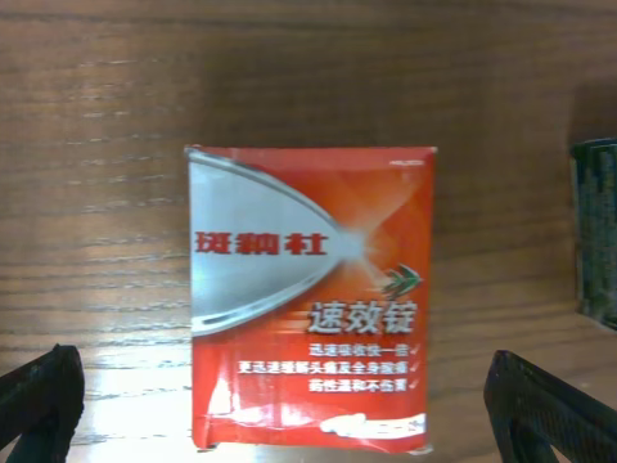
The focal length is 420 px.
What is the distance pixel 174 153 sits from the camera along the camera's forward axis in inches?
5.63

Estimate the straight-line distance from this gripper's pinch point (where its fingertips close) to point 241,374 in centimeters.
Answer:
2.5

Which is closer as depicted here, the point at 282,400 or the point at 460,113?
the point at 282,400

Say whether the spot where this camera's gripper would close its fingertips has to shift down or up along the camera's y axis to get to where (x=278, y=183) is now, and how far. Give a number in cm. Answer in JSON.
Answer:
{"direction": "up", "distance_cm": 4.8}

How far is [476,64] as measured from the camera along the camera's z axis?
0.492 ft

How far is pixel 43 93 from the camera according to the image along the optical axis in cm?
13.7

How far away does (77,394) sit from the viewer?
9.2 centimetres

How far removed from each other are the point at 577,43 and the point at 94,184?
7.02 inches

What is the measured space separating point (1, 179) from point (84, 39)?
5.6cm

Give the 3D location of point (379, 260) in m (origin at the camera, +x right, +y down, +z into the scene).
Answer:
(0.019, 0.008, 0.115)

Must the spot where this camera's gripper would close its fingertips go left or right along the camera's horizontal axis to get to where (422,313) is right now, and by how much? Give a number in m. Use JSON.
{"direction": "right", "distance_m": 0.038}

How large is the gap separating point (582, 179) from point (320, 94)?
0.096 meters

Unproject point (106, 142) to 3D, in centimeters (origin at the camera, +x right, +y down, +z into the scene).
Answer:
(-7.1, -3.1, 14.0)

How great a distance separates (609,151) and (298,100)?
10.0 centimetres

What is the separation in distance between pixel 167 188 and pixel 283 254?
57 millimetres

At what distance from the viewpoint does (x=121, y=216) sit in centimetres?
14.3

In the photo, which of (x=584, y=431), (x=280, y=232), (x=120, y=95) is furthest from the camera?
(x=120, y=95)

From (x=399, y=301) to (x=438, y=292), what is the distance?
0.153 ft

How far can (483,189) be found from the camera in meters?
0.154

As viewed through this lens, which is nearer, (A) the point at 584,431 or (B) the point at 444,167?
(A) the point at 584,431

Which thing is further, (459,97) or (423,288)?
(459,97)

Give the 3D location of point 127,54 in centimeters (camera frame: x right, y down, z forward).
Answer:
(-6.2, -6.1, 13.9)

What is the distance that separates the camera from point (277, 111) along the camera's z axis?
5.71 inches

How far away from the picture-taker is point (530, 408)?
0.081m

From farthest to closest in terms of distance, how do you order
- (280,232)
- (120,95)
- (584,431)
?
(120,95) → (280,232) → (584,431)

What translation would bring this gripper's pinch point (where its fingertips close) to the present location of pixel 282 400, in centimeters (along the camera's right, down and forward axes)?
(-0.1, 1.3, 2.2)

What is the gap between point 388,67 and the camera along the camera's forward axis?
5.80 inches
